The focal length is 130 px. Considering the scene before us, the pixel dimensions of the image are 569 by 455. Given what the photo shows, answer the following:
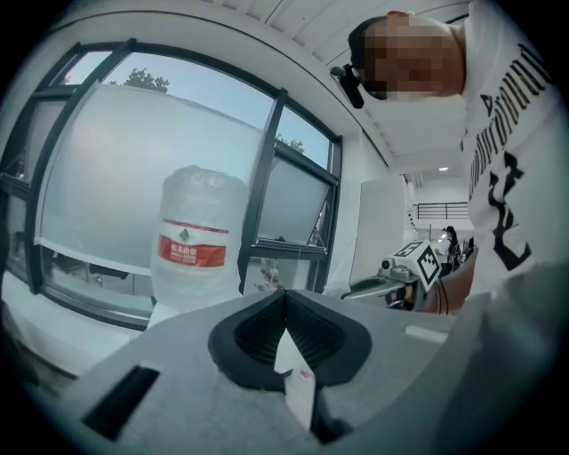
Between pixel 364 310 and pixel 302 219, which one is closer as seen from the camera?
pixel 364 310

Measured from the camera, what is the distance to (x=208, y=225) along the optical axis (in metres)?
0.306

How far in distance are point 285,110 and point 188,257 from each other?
1.572 metres

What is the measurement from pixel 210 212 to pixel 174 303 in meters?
0.264

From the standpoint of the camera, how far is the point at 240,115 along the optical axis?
0.884 meters

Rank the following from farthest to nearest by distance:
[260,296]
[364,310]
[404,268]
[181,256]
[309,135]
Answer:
[309,135], [181,256], [404,268], [260,296], [364,310]

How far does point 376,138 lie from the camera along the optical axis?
5.054ft

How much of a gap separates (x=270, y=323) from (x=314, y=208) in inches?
55.98

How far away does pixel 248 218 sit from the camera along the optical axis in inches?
34.65

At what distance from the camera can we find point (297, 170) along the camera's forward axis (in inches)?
48.17

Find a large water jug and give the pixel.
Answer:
(197, 240)

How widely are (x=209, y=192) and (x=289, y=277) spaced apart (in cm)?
133.1

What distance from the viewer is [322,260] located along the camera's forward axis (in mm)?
1428

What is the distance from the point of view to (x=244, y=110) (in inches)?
35.55

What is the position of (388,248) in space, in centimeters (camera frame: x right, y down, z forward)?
(85.5, 19.6, 93.4)

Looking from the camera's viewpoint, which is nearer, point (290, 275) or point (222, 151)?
point (222, 151)

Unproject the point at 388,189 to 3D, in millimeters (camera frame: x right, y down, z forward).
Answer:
(934, -314, 1010)

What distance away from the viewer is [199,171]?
11.93 inches
